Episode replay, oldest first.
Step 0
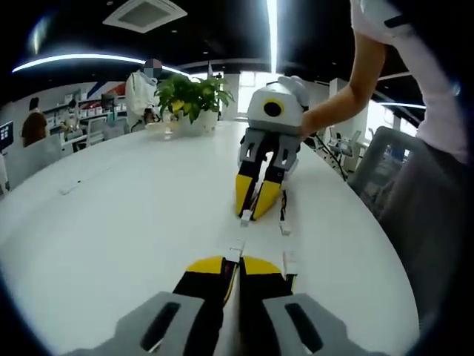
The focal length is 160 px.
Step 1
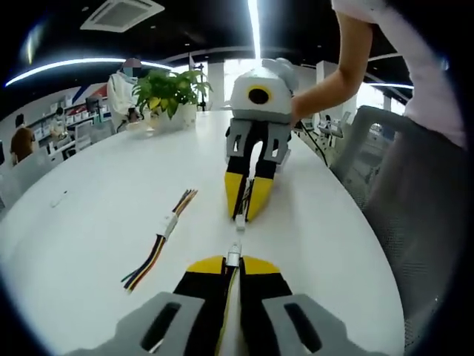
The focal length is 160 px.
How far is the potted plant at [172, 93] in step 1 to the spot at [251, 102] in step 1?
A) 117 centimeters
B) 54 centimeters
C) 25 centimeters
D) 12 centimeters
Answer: B
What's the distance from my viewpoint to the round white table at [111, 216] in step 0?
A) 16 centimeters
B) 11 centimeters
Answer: A
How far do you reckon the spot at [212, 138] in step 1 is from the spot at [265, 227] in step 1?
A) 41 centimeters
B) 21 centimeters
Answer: A
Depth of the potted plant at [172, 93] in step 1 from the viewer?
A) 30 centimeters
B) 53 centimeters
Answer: B
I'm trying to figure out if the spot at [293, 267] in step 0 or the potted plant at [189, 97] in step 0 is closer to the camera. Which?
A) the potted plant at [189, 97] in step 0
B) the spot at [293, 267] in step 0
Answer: B
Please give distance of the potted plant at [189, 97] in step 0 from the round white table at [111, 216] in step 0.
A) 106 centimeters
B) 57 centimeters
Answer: B
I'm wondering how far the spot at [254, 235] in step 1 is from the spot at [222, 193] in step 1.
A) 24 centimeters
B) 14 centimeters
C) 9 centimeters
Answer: C
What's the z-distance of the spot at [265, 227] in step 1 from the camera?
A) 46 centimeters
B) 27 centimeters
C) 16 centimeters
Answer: C
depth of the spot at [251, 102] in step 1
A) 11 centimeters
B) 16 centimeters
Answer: B
